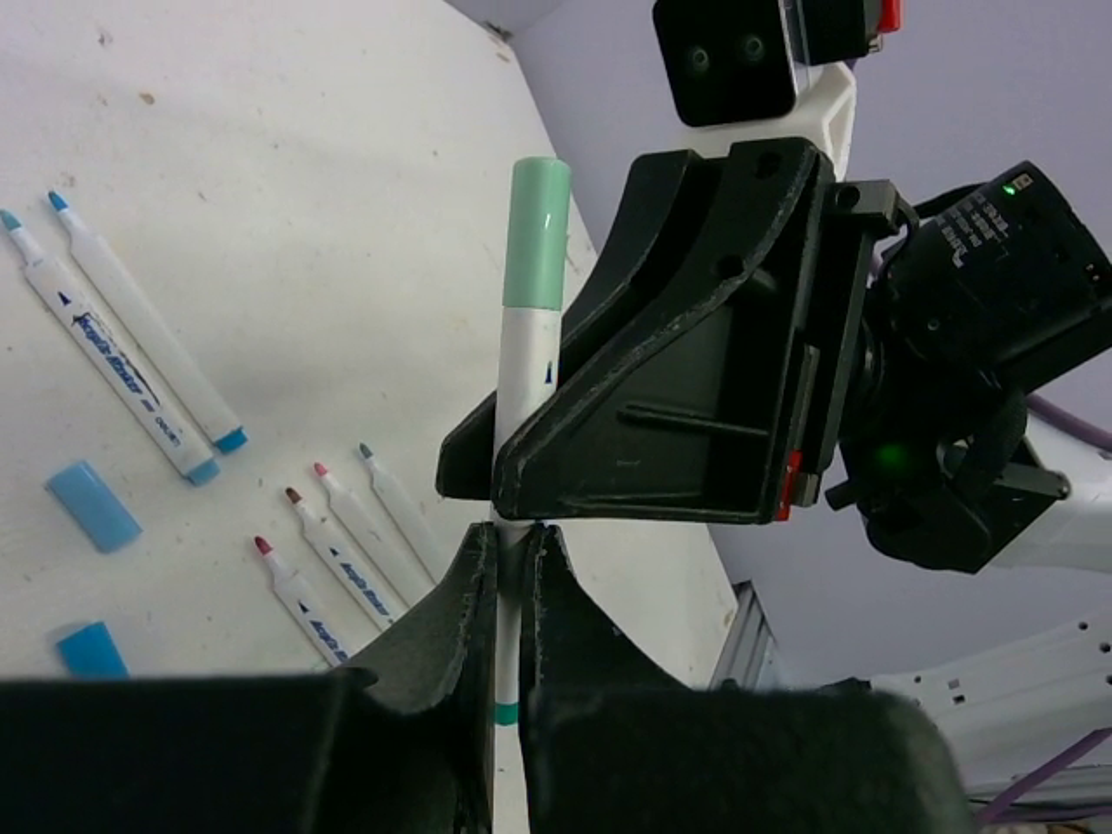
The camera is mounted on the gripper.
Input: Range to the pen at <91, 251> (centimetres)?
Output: The depth is 24.8 centimetres.
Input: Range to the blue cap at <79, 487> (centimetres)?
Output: The depth is 21.6 centimetres.
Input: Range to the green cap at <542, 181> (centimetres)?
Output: The depth is 13.6 centimetres.
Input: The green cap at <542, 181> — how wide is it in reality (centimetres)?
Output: Somewhere near 1.1 centimetres.
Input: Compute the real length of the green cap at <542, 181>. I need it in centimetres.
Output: 3.0 centimetres end to end.
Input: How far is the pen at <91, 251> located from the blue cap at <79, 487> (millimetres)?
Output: It comes to 92 millimetres.
